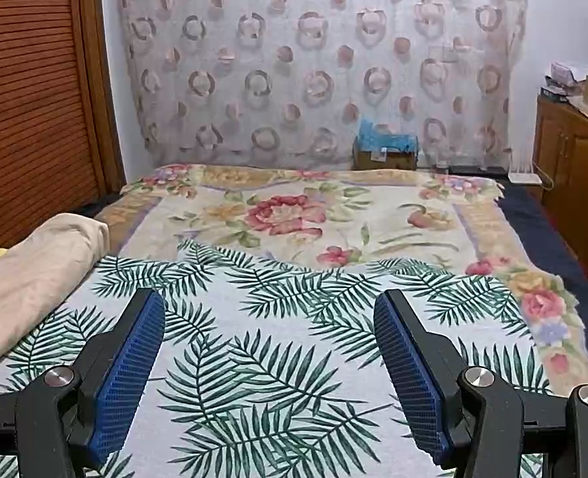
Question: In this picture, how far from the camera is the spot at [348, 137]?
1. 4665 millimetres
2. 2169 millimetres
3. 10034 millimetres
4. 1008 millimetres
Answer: 2

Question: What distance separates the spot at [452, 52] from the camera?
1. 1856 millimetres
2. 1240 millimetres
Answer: 1

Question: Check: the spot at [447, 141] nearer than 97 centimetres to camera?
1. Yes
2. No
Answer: 2

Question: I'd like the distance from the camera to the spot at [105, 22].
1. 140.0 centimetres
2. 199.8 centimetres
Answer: 2

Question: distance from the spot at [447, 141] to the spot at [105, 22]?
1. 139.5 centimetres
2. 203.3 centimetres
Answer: 2

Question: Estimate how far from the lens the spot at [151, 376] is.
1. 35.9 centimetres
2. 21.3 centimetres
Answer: 1

